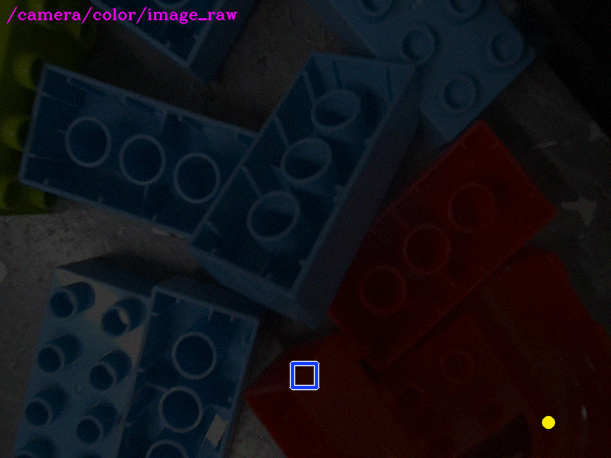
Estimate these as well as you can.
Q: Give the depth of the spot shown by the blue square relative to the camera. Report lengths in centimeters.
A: 10.6
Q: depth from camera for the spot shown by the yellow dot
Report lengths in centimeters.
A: 12.5
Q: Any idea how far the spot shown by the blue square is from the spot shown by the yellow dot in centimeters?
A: 7.9
